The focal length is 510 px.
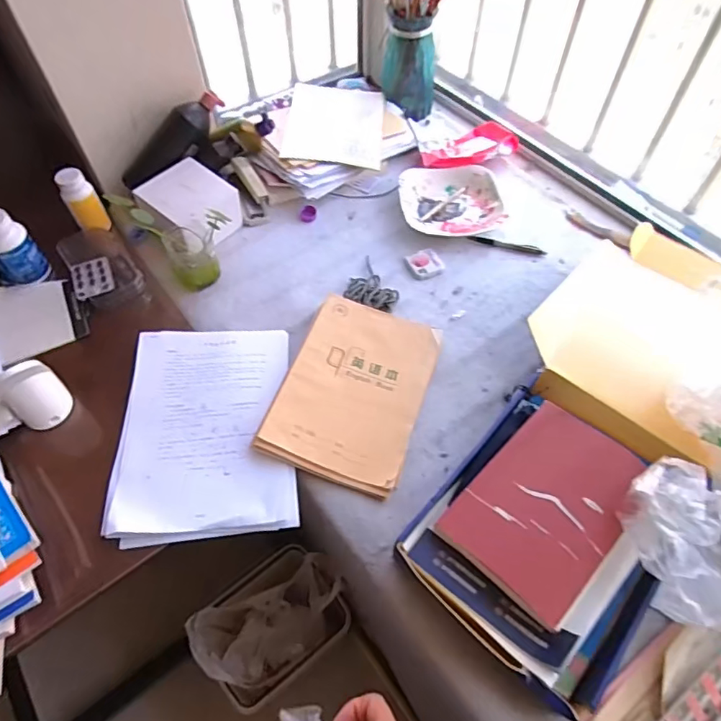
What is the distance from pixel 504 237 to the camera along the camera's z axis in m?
0.874

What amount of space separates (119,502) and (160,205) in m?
0.462

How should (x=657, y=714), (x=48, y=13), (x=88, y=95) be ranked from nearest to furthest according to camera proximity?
(x=657, y=714), (x=48, y=13), (x=88, y=95)

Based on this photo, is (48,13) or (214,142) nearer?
(48,13)

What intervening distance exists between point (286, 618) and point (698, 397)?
80.6 cm

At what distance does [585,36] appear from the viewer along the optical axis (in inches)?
34.66

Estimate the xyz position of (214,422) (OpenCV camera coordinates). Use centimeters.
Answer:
(-19.3, 8.2, 68.3)

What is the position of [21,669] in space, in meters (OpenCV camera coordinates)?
(-0.624, 0.569, 0.948)

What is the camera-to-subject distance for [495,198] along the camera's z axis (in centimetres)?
91.5

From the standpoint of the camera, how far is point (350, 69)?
3.695 feet

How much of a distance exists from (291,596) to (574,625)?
0.638m

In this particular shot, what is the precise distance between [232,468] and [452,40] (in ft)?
3.281

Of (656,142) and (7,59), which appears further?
(7,59)

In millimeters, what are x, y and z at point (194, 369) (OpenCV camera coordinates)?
(-227, 12, 705)

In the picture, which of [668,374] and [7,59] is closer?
[668,374]

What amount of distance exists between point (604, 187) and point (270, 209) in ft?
2.019

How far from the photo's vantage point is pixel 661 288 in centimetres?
67.0

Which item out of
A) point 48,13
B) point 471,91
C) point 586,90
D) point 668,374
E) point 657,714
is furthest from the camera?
point 471,91

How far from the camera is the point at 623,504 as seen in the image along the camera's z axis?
54.2cm

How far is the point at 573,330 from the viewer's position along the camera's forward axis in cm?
66.5

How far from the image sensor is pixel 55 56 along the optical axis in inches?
29.68

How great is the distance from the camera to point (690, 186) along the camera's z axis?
87.2 centimetres

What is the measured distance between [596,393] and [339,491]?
346 mm
